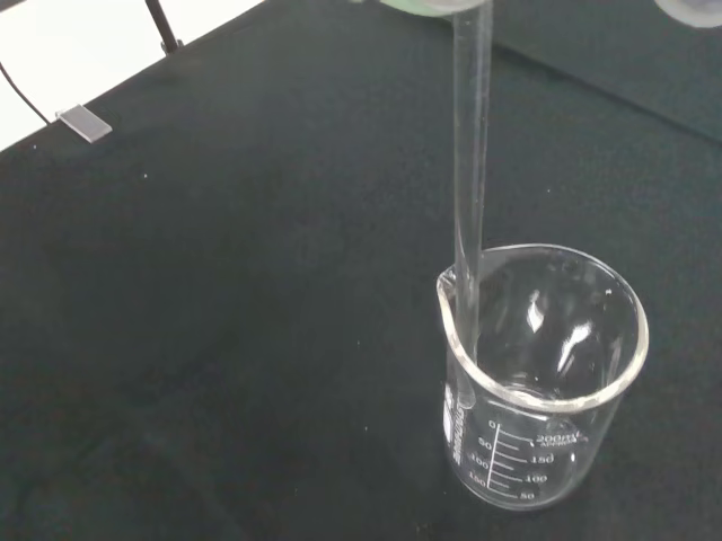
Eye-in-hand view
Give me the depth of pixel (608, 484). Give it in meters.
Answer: 0.295m.
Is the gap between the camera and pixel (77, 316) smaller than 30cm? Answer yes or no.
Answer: No.
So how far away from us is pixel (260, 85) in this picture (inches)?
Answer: 19.5in.
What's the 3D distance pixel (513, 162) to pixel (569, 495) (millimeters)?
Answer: 210mm.
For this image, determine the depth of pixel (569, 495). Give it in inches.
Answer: 11.5in.
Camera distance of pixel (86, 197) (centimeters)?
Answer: 43.3cm.
